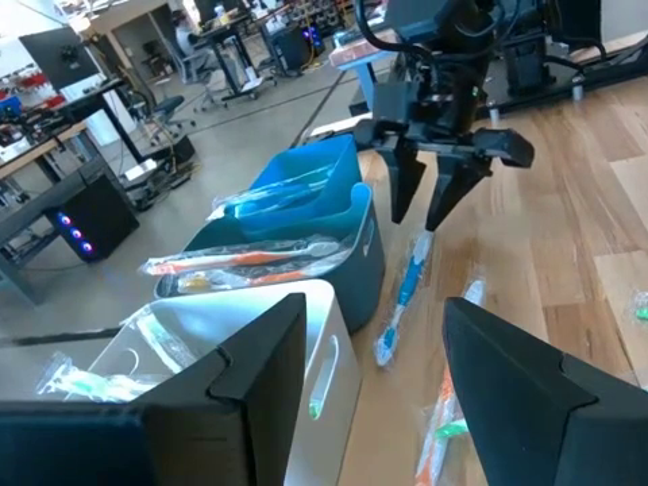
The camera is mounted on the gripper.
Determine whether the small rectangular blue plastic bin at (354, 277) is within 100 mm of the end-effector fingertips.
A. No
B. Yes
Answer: A
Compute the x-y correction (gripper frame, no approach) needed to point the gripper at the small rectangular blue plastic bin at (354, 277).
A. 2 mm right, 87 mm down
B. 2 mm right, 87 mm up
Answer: A
